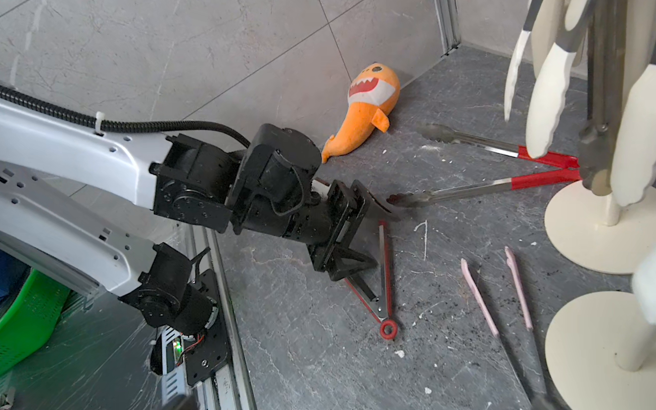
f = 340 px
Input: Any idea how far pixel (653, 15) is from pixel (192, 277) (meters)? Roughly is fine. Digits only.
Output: 0.70
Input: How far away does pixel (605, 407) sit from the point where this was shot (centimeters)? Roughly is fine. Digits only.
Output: 28
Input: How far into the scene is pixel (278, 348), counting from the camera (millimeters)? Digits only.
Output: 493
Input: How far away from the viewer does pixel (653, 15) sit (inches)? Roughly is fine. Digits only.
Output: 8
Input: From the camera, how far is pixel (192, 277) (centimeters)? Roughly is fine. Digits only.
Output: 67
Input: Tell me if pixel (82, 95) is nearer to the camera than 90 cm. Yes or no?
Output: Yes.
